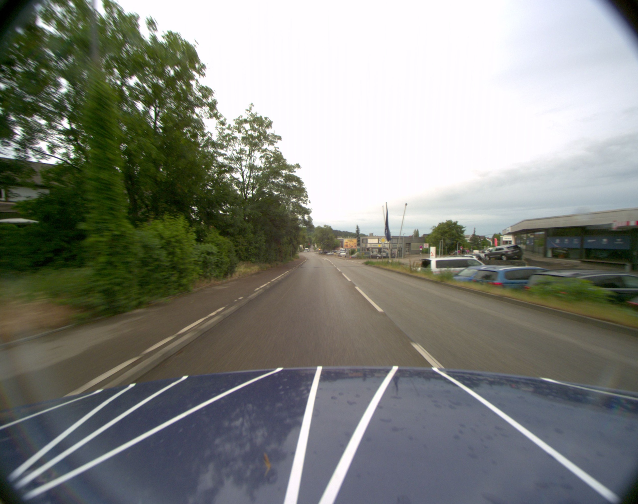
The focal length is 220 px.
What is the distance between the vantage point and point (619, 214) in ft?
52.2

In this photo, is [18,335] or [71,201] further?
[71,201]

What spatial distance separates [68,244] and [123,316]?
1227 cm

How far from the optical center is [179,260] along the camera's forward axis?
773cm

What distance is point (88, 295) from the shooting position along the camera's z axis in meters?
4.84

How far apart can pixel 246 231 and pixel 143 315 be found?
42.5ft

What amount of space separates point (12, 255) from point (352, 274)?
17712mm

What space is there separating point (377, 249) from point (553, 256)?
43537mm

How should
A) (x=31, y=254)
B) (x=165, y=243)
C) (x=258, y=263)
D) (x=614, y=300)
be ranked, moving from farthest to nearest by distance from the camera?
1. (x=258, y=263)
2. (x=31, y=254)
3. (x=165, y=243)
4. (x=614, y=300)

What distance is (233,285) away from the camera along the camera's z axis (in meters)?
10.9

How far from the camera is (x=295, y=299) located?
26.4 feet

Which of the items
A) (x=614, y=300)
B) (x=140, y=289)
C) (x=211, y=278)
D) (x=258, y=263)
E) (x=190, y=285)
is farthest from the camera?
(x=258, y=263)

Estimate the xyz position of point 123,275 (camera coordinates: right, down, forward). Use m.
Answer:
(-4.62, 0.48, 5.25)

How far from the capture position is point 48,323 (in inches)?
166

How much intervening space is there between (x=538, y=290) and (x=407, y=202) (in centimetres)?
1988

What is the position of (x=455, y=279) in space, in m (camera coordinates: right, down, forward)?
(6.16, 1.16, 10.20)

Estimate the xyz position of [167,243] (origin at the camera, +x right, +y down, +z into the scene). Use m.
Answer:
(-5.01, -0.35, 7.35)

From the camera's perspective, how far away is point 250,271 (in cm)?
1635

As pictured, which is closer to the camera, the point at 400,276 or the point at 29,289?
the point at 29,289

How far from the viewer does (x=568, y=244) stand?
21.2m

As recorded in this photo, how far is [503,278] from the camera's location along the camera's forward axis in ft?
32.4

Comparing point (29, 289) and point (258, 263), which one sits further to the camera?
point (258, 263)

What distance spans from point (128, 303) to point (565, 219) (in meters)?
30.1
